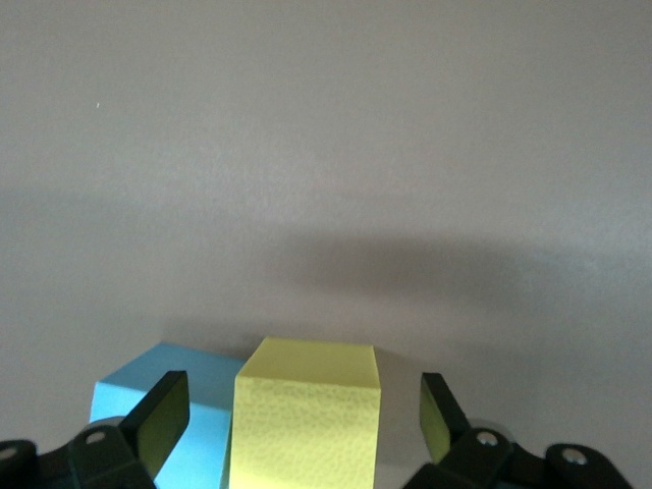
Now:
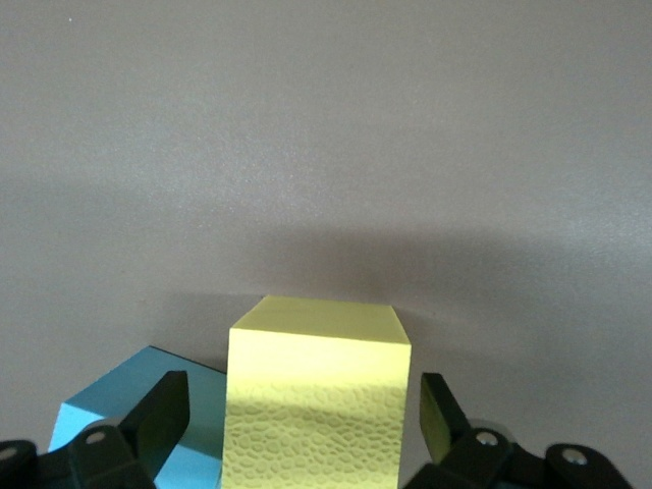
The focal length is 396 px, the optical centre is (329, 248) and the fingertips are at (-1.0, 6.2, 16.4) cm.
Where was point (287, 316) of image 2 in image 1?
[282, 360]
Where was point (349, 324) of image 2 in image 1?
[334, 368]
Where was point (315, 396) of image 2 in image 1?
[305, 431]
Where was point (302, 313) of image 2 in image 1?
[294, 356]
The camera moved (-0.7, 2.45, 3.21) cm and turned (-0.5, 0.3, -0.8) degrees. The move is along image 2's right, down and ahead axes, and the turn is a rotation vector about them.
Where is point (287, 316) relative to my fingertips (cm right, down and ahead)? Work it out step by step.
Match in image 1: (282, 360)
Lens distortion: small
Without the rotation = (282, 360) rotated by (0.5, -0.3, 0.8) degrees = (278, 356)
Shift in y = 356 - 316 = 40 px
Pixels from centre = 356 - 248 = 108 px
Depth = (focal length * move down - pixels from centre * move ahead) / shift = (396 * 2.45 - 108 * 3.21) / 40 = (970.2 - 346.68) / 40 = 623.52 / 40 = 15.6 cm
Right of the camera = (x - centre x) * depth / focal length = (287 - 329) * 15.6 / 396 = -1.7 cm
Down from the camera = (y - centre y) * depth / focal length = (316 - 248) * 15.6 / 396 = 2.7 cm
From the fingertips = (right, down, depth) - fingertips = (-1.7, 2.7, 15.6) - (-1.0, 6.2, 16.4) = (-0.7, -3.5, -0.8) cm
Would the fingertips close on that exact spot? no
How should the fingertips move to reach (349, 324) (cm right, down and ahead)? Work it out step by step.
Match in image 1: (334, 368)
Lens distortion: small
Without the rotation = (334, 368) rotated by (0.5, -0.3, 0.8) degrees = (330, 364)
Shift in y = 364 - 324 = 40 px
Pixels from centre = 364 - 248 = 116 px
Depth = (focal length * move down - pixels from centre * move ahead) / shift = (396 * 2.45 - 116 * 3.21) / 40 = (970.2 - 372.36) / 40 = 597.84 / 40 = 14.9 cm
Right of the camera = (x - centre x) * depth / focal length = (349 - 329) * 14.9 / 396 = 0.8 cm
Down from the camera = (y - centre y) * depth / focal length = (324 - 248) * 14.9 / 396 = 2.9 cm
From the fingertips = (right, down, depth) - fingertips = (0.8, 2.9, 14.9) - (-1.0, 6.2, 16.4) = (1.8, -3.3, -1.5) cm
Would the fingertips close on that exact spot? no
